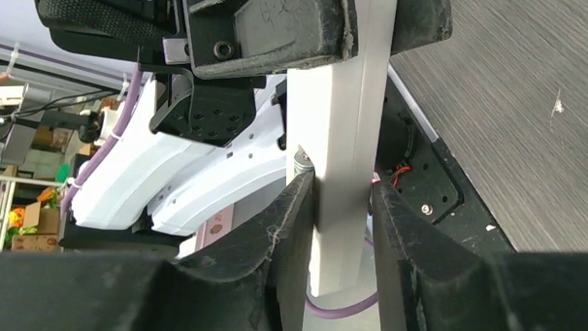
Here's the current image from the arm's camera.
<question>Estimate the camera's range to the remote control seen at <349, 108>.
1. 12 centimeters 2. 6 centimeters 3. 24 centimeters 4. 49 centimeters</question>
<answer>1. 12 centimeters</answer>
